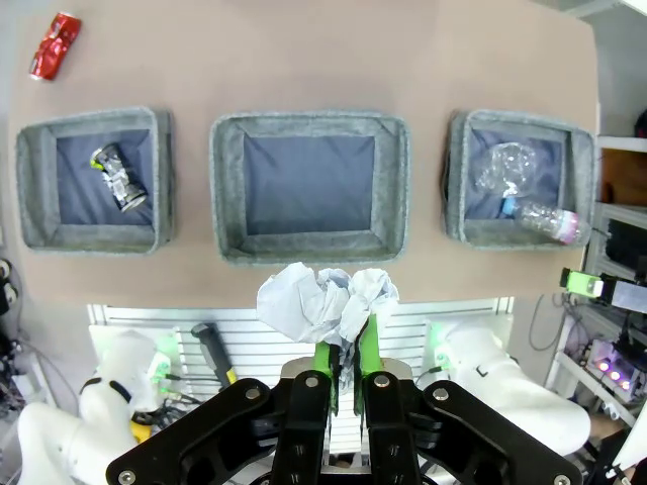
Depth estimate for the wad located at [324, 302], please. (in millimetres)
Close to 135 millimetres.
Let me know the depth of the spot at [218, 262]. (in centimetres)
It's 60 centimetres away.
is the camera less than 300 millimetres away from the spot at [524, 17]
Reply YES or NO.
NO.
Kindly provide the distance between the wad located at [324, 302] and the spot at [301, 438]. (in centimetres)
Close to 6 centimetres.
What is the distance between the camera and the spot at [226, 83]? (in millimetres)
The spot at [226, 83] sits about 534 millimetres away.
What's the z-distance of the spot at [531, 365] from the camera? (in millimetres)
The depth is 1846 millimetres.
